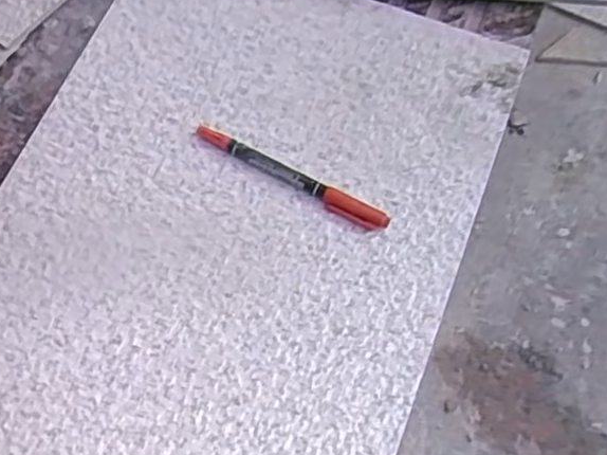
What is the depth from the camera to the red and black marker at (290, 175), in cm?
50.2
